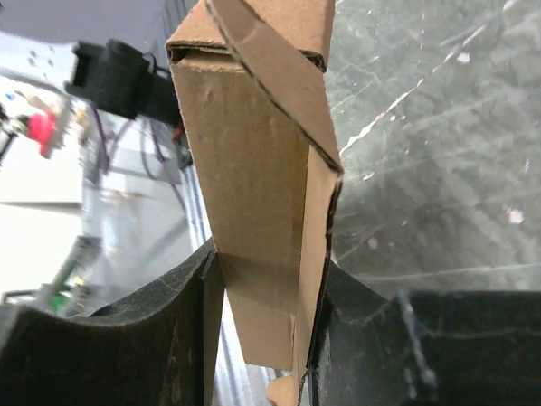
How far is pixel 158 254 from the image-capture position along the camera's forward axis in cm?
54.4

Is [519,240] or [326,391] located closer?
[326,391]

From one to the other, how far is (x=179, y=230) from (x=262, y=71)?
0.465 metres

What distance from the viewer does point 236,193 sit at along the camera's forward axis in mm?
94

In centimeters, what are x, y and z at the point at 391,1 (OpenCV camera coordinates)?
(9.9, -16.6, 28.6)

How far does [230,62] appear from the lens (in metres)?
0.069

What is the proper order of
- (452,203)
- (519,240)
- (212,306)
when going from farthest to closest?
(452,203)
(519,240)
(212,306)

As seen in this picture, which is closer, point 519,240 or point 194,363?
point 194,363

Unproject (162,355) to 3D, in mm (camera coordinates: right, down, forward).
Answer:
(-21, 30, 70)

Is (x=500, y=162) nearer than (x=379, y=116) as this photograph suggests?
Yes

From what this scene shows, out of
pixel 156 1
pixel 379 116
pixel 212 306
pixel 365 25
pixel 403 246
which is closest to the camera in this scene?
pixel 212 306

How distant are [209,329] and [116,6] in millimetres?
746

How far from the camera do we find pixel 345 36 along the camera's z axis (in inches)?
12.55

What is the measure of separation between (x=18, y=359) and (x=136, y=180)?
67.0 cm

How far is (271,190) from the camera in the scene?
90 mm

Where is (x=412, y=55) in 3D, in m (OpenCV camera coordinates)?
(0.107, -0.111, 0.263)

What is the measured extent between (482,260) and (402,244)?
0.053 m

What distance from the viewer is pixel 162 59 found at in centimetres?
64.4

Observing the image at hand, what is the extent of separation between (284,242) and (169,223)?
17.87 inches

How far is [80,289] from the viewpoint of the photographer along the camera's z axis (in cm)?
76.5

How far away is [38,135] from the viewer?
135.6cm

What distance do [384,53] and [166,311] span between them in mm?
276

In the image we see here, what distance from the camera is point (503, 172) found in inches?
8.08
